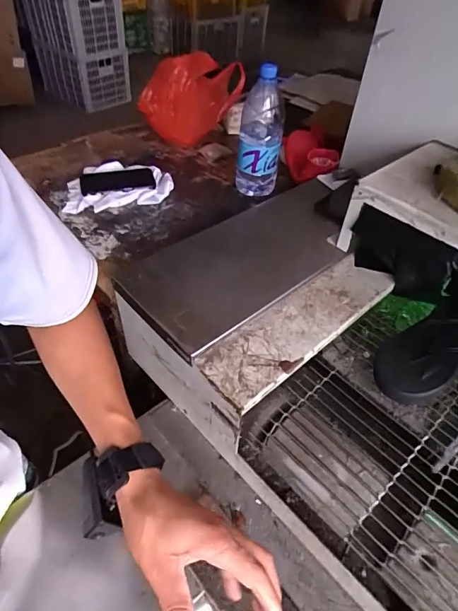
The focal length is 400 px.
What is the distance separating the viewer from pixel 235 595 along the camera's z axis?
1.254 ft

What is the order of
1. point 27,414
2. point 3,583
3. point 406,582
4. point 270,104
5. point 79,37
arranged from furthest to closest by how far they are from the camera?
point 79,37 → point 270,104 → point 27,414 → point 3,583 → point 406,582

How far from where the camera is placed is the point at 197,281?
0.634 m

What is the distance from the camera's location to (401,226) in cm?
61.0

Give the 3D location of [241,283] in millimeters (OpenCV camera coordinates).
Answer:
(20, -36, 639)

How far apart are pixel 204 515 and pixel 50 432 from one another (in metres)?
0.445

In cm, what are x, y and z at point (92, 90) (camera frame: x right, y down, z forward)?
(-82.9, -130.4, 242.4)

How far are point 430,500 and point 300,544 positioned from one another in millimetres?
195

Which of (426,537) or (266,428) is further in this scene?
(266,428)

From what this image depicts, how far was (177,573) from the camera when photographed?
1.041 ft

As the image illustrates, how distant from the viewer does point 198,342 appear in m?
0.555

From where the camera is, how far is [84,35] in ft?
7.024

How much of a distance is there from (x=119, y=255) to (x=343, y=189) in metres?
0.476

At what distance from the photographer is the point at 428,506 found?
474mm

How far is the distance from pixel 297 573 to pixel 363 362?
0.315m

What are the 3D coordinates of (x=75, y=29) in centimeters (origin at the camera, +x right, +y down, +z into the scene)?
(-81.4, -146.1, 211.8)

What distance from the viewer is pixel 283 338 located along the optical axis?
59.0 centimetres

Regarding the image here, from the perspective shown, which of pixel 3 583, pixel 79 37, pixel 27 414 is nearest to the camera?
pixel 3 583

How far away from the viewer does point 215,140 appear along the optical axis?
1086mm

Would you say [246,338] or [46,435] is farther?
[46,435]

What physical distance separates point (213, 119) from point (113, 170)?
0.302 meters

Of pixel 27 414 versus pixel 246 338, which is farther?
pixel 27 414

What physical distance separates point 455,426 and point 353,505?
0.638 feet
